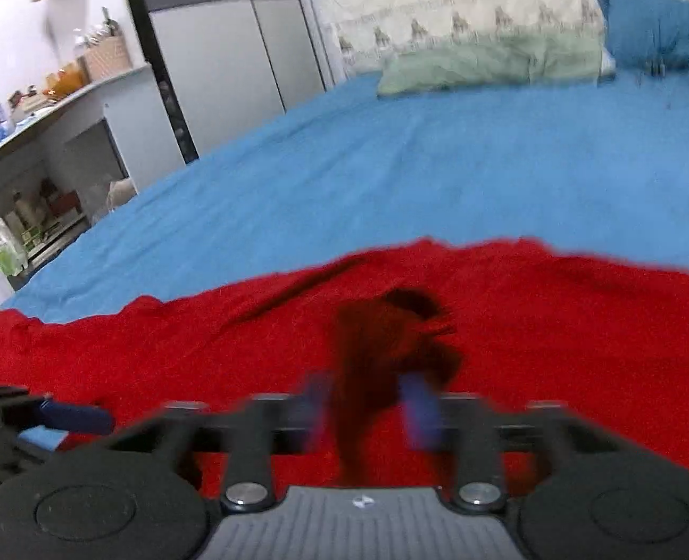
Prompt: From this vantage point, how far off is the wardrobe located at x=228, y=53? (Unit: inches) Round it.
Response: approx. 43 inches

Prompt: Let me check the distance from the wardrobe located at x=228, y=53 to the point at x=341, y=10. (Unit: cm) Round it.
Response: approx. 50 centimetres

